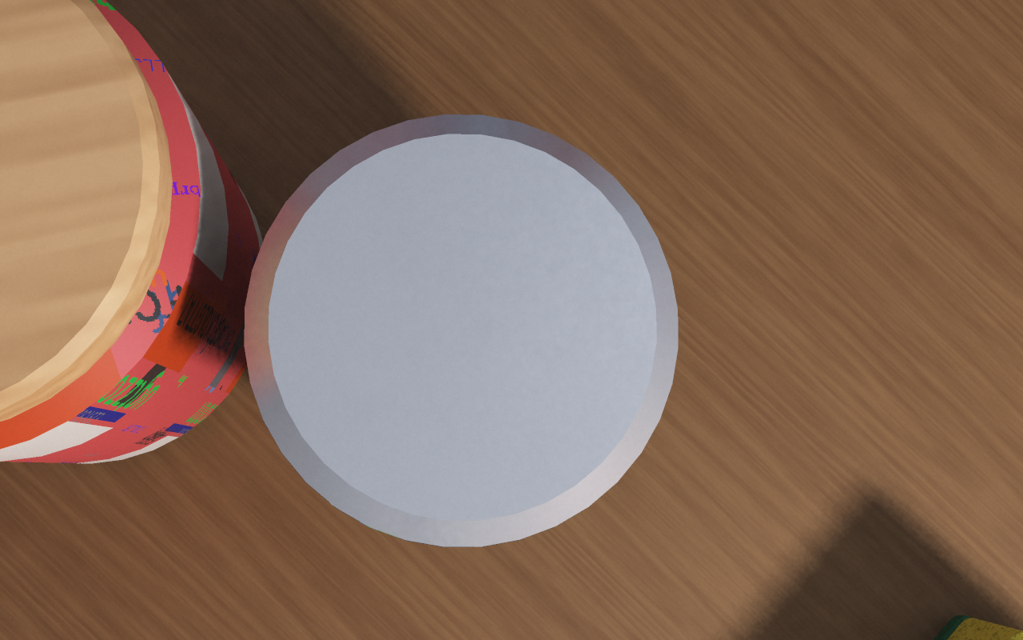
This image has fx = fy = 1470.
- the can @ (461, 330) z-depth: 219 millimetres
- depth of pixel (232, 229): 270 millimetres
- pixel (471, 451) to the can @ (461, 330) dist: 18 millimetres
